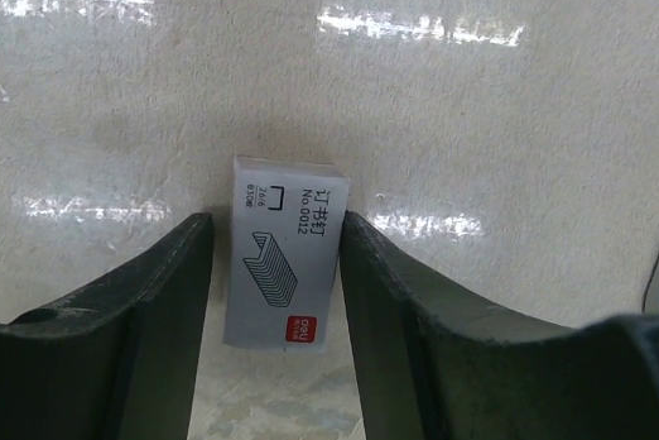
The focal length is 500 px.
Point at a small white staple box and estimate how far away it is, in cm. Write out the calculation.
Position in the image: (283, 250)
Edges: (279, 348), (292, 163)
Apparent span = √((292 - 279)² + (348 - 163)²) = 185 px
Real span ≈ 5.4 cm
Depth = focal length · real span / apparent span = 500 · 5.4 / 185 = 14.6 cm
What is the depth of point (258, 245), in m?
0.136
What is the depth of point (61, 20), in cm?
13.6
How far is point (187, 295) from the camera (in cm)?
10.9
